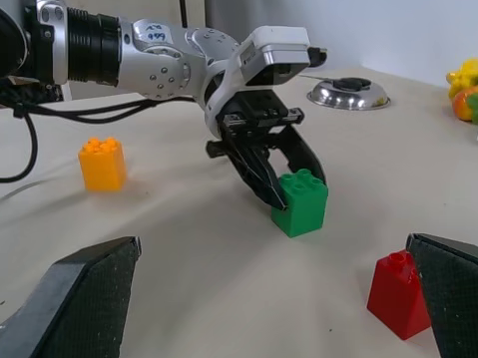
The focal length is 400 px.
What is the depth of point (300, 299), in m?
0.257
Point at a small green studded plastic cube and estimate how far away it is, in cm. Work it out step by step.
Location: (306, 192)
Endpoints: (293, 236), (307, 169)
Apparent size = sqrt((307 - 293)^2 + (236 - 169)^2) = 68 px
True size ≈ 5.5 cm
Depth = focal length * true size / apparent size = 400 * 5.5 / 68 = 32.4 cm
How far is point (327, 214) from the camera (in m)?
0.350
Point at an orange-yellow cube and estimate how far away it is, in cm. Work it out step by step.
Location: (102, 164)
Endpoints: (81, 164), (124, 164)
Apparent size = 124 - 81 = 43 px
True size ≈ 3.7 cm
Depth = focal length * true size / apparent size = 400 * 3.7 / 43 = 34.4 cm
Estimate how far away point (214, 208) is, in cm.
36.5
